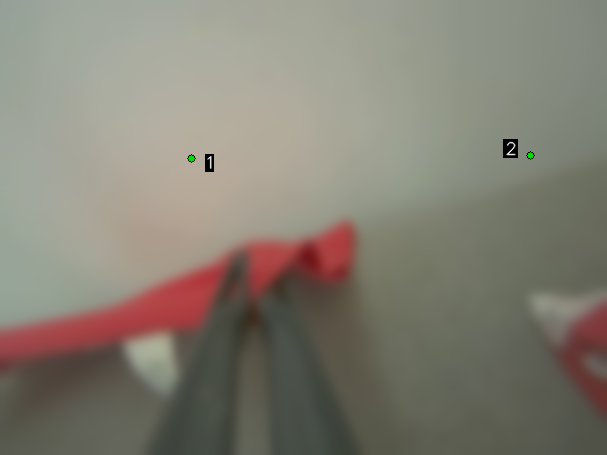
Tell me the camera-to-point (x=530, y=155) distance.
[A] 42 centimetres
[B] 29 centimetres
A
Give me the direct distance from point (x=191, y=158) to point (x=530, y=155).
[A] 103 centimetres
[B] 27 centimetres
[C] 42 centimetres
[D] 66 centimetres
C
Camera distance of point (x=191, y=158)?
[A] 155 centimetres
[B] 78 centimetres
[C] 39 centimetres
C
